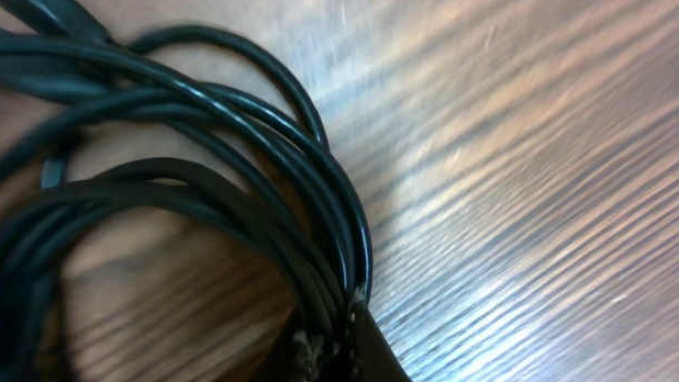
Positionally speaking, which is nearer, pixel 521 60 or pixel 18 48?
pixel 18 48

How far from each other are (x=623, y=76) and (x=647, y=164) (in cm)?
3.1

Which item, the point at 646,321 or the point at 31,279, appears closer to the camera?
the point at 31,279

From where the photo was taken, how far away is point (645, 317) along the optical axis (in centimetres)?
12.3

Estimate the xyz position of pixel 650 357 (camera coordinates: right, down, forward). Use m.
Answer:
(0.109, 0.058, 0.124)

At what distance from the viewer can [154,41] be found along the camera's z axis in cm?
10.4

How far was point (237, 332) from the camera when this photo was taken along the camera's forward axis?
11.3 cm

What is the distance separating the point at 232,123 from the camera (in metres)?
0.100

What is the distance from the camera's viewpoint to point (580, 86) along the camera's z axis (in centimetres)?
11.6

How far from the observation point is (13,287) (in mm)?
101

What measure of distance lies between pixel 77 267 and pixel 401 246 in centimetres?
10.1

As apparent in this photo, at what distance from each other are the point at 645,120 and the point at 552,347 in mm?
83

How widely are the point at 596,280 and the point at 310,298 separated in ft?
0.327

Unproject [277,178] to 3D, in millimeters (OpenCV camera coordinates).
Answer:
(-19, -4, 109)

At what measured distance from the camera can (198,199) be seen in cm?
9.9

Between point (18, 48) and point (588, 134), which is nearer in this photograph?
point (18, 48)

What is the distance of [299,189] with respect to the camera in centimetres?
10.3

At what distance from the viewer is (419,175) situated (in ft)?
0.375

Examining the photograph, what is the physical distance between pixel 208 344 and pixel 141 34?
0.318 feet

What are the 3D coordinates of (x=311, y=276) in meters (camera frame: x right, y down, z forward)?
(-0.008, 0.023, 0.096)

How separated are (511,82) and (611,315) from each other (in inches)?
3.44
